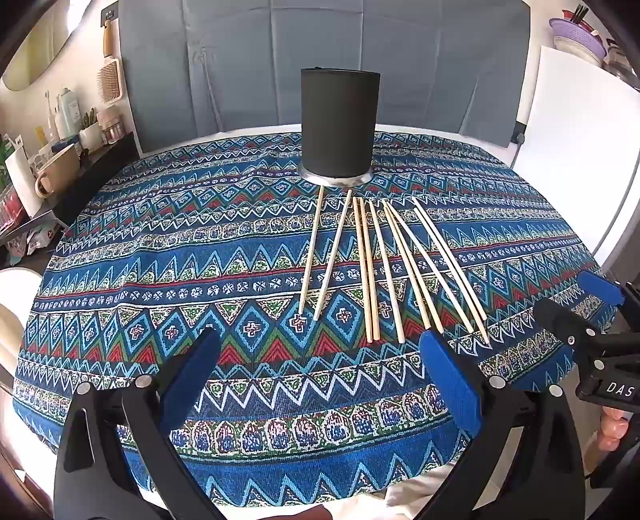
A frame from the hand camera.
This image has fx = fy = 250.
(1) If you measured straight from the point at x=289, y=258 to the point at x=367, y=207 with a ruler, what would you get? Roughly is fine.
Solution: 13cm
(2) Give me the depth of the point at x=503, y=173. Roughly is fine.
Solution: 46cm
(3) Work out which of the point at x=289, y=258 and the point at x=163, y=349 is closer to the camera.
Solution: The point at x=163, y=349
